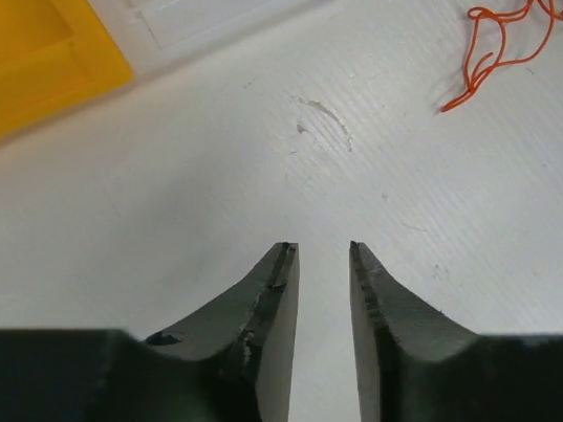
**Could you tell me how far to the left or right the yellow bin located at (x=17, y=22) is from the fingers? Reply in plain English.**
Maybe 15.0 centimeters to the left.

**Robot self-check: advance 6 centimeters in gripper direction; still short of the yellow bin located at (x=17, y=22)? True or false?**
True.

